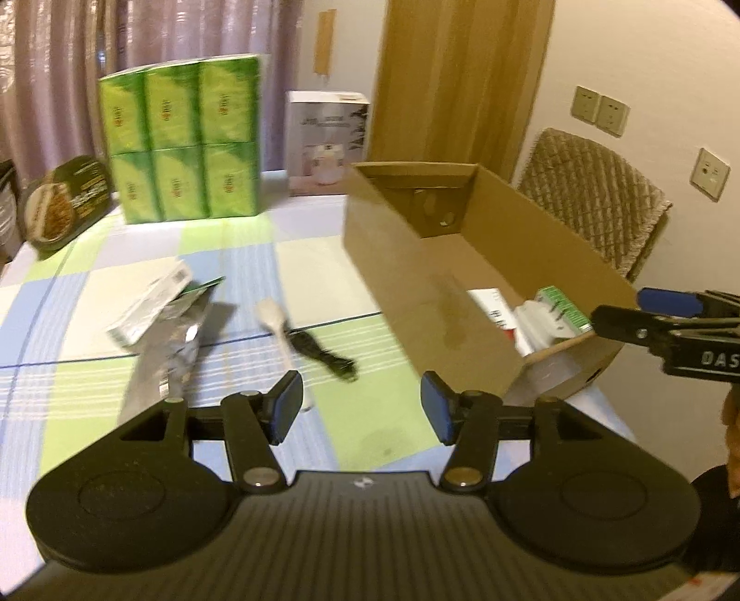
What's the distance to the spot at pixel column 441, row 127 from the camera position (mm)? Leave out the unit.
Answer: 773
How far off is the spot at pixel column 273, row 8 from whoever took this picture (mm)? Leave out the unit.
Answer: 973
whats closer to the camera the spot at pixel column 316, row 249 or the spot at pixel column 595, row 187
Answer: spot at pixel column 316, row 249
